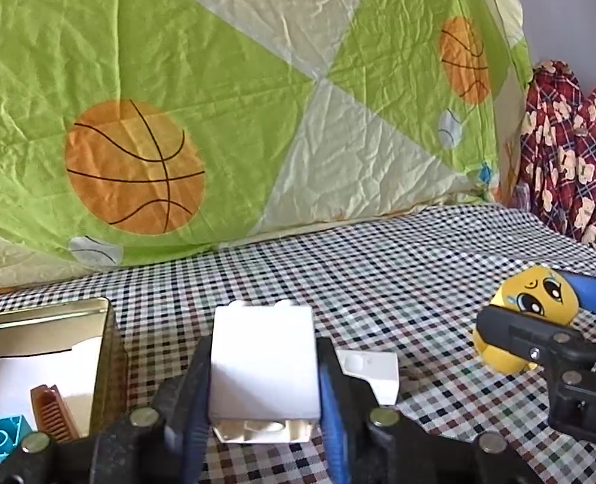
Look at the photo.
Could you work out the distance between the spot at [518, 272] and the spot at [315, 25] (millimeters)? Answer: 390 millimetres
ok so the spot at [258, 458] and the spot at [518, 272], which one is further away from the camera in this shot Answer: The spot at [518, 272]
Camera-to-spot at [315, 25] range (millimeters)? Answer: 409 millimetres
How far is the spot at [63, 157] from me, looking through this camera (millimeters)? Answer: 323 millimetres
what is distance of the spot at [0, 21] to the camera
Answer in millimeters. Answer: 236 millimetres
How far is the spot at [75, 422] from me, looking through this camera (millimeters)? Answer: 188 millimetres
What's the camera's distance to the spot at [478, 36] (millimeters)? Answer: 530 millimetres
